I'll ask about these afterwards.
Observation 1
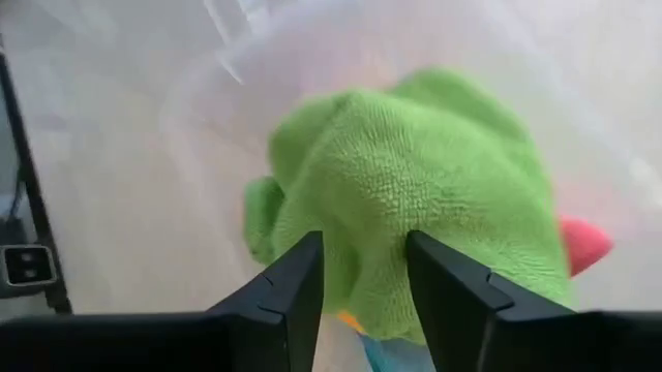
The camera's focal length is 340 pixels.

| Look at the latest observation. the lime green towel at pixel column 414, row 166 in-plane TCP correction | Right: 14 millimeters and up: 24 millimeters |
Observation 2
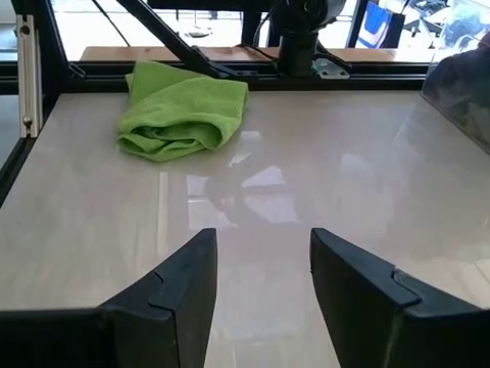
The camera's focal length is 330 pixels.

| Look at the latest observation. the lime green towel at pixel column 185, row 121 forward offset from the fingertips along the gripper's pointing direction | 285 millimeters |
